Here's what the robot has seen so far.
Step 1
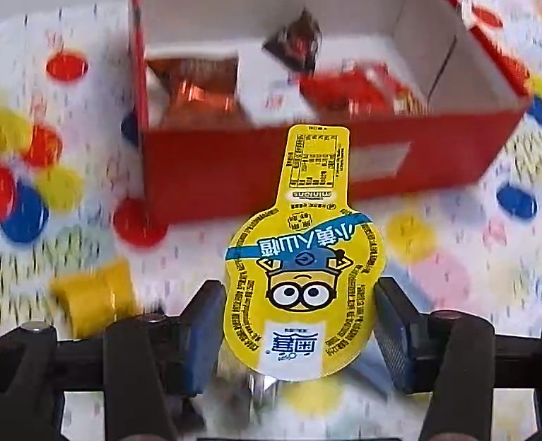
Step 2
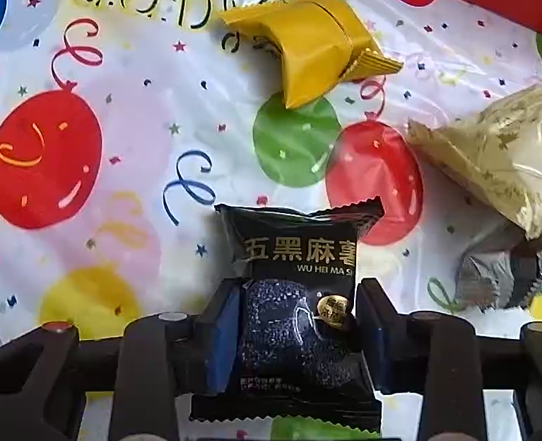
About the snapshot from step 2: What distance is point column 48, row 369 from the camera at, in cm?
8.2 cm
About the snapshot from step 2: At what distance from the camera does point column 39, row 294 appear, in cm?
17.2 cm
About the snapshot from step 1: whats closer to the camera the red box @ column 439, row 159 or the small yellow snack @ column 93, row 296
the small yellow snack
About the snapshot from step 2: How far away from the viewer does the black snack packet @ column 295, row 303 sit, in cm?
14.8 cm
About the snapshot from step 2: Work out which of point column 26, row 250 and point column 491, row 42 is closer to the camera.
point column 26, row 250
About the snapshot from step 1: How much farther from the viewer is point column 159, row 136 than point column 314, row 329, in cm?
14.2 cm
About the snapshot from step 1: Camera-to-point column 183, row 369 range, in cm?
10.4 cm
